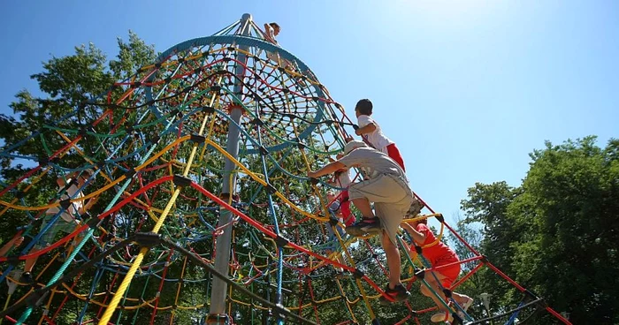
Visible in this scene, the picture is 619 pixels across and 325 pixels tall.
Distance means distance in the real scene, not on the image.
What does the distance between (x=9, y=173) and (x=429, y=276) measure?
12.4 meters

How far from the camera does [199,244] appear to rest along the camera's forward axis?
41.3ft

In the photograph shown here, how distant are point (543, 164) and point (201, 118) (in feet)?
51.2

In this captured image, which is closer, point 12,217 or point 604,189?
point 12,217

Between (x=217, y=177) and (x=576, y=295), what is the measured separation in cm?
1382

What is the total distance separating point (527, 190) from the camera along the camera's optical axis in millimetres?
18750

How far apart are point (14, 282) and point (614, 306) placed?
1609 cm

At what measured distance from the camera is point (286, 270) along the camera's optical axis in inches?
540

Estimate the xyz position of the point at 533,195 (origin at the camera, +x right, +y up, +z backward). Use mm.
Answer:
(9520, -1408, -17297)

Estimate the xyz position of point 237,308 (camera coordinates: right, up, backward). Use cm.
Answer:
(-257, -522, -1452)

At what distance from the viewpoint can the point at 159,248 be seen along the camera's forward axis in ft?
23.8

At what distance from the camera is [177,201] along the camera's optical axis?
34.7 ft

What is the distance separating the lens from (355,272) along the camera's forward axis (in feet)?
12.2

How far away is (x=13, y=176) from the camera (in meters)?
11.7

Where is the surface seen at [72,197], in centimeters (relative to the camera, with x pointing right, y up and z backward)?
(-223, -33, -385)

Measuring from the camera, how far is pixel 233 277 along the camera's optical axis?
20.4ft

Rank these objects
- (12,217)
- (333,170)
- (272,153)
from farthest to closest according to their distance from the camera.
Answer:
(12,217)
(272,153)
(333,170)

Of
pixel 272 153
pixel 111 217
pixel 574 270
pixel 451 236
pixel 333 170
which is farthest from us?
pixel 451 236

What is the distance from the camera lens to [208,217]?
7582mm

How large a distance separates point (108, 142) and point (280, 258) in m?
9.48

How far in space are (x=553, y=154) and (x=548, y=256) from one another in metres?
4.55

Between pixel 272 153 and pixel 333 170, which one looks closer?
pixel 333 170
